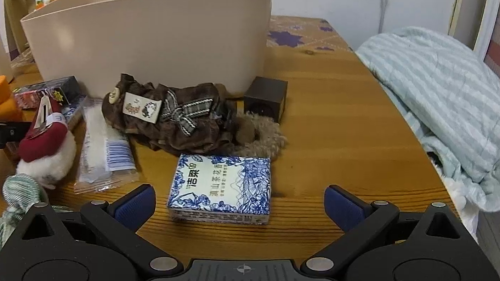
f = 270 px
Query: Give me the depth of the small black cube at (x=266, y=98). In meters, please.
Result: Approximately 0.226 meters.
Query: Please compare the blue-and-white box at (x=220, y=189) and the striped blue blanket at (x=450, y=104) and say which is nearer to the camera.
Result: Should be the blue-and-white box.
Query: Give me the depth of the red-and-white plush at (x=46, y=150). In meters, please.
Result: Estimated at 0.158 meters.
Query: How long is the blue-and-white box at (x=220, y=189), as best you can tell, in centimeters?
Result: 6.5 centimeters or so.
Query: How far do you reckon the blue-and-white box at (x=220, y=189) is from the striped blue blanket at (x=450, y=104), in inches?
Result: Approximately 13.3 inches.
